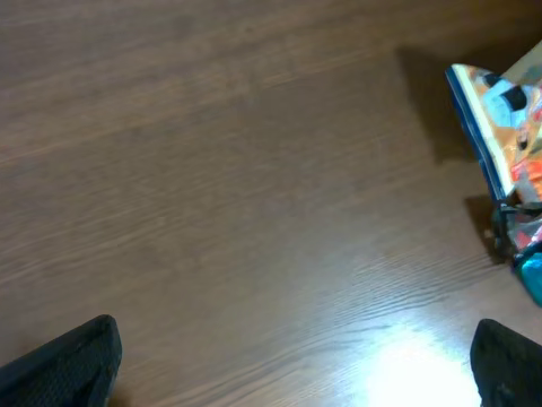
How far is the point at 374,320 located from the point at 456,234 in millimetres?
134

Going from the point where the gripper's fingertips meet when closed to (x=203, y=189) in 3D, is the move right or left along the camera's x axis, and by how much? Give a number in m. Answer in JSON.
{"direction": "left", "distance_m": 0.069}

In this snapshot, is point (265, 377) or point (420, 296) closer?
point (265, 377)

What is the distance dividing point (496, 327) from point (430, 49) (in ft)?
1.328

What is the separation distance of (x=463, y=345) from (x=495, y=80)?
0.916 ft

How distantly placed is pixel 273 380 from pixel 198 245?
0.148 m

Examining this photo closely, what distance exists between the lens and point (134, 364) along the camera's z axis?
1.096 feet

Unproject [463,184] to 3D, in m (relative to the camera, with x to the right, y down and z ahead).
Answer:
(0.219, -0.021, 0.401)

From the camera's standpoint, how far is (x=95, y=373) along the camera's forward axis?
0.087m

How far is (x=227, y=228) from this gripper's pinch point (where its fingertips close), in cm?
26.5

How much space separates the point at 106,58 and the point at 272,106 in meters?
0.160

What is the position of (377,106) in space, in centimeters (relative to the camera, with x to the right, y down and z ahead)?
(11.6, -10.5, 39.0)

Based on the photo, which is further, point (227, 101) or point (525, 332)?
point (525, 332)

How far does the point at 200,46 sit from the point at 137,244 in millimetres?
199

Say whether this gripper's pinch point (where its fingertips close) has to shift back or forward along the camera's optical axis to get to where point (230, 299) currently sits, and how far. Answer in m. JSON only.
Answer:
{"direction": "forward", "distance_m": 0.257}

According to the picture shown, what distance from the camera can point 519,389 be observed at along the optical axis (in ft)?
0.241

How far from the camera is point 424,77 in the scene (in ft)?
1.317

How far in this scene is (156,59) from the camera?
1.165ft

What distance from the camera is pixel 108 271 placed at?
0.336 meters

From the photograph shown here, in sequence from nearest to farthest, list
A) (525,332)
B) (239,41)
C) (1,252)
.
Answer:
(1,252) < (239,41) < (525,332)

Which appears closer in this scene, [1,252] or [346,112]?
[1,252]

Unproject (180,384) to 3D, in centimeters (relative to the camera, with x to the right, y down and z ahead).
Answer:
(-8.2, 16.5, 33.9)

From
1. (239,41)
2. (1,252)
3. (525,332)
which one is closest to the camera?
(1,252)

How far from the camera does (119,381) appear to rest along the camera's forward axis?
0.331 metres

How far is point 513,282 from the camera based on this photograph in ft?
1.325

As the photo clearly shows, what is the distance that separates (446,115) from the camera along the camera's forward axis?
1.323 feet

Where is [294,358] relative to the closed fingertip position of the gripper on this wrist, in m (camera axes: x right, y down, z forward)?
(0.017, 0.117, 0.262)
